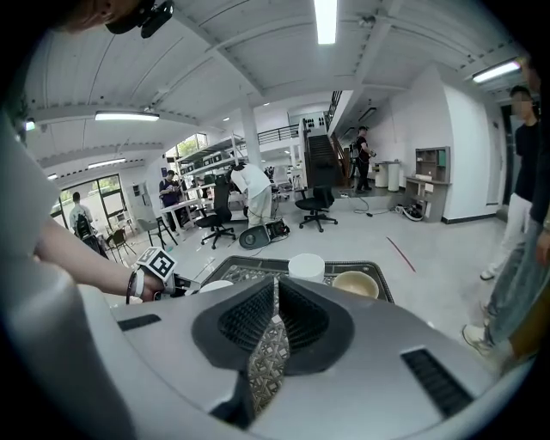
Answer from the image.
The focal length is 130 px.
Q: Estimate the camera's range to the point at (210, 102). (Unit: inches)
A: 88.8 in.
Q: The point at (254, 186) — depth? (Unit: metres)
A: 1.739 m.
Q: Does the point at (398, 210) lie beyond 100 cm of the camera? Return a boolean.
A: True
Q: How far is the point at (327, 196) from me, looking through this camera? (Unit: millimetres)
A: 1942 mm.
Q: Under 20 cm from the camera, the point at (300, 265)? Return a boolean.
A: False
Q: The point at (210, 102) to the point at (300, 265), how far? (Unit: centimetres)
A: 371.0 cm.
